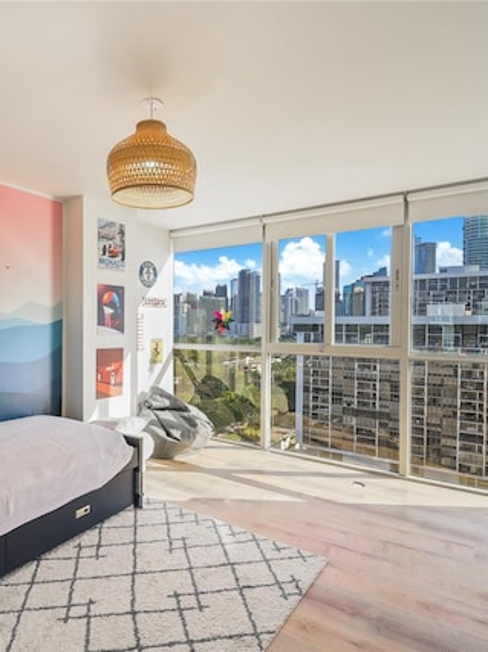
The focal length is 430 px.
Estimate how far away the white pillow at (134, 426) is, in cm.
392.2
